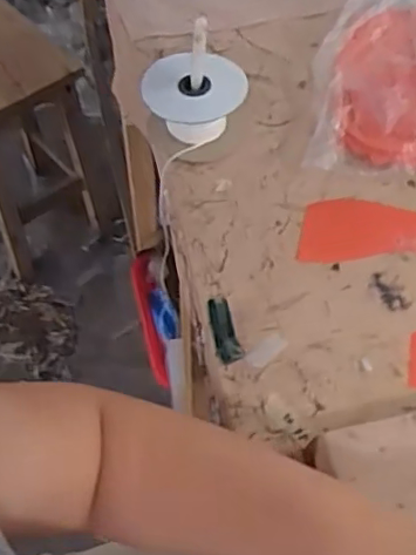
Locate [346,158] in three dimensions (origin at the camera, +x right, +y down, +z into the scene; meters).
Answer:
(0.123, -0.106, 0.609)

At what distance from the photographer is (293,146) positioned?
0.611 m

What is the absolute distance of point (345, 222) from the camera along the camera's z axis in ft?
1.861

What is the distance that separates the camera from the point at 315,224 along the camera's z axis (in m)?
0.567

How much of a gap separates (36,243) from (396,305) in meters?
1.087

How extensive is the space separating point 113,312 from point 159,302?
0.337 m

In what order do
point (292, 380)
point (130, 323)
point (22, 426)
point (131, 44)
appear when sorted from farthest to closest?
point (130, 323) > point (131, 44) > point (292, 380) > point (22, 426)

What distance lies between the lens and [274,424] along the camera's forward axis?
0.466 meters

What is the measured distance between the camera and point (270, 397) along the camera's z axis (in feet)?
1.564

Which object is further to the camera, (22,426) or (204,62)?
(204,62)

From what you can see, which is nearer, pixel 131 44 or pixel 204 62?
pixel 204 62

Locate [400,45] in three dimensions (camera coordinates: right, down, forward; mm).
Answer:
(189, -228, 672)

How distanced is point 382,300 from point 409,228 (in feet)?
0.254

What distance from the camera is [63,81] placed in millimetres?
1133

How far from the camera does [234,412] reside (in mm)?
473

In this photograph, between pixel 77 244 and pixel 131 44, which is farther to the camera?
pixel 77 244

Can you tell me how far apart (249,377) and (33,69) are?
916mm

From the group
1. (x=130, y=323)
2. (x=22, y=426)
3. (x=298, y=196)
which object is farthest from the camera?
(x=130, y=323)

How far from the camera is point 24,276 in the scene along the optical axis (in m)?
1.402

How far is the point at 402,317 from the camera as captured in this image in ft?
1.691

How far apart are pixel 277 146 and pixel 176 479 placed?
340 mm

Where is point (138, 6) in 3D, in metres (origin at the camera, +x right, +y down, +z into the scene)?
(-0.076, -0.297, 0.740)

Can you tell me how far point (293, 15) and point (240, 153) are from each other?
220 mm
